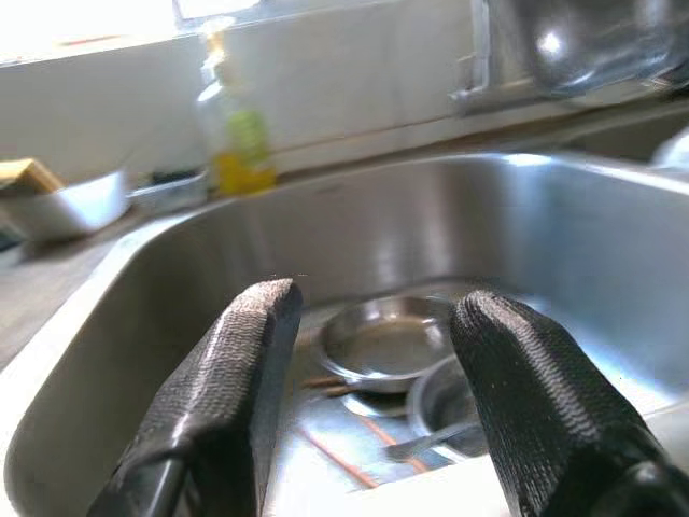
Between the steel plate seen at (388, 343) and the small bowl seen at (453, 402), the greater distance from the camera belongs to the steel plate.
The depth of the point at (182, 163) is 56.6 centimeters.
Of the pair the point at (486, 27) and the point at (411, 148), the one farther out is the point at (411, 148).
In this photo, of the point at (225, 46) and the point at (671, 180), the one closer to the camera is the point at (671, 180).
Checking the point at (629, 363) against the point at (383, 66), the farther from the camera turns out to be the point at (383, 66).
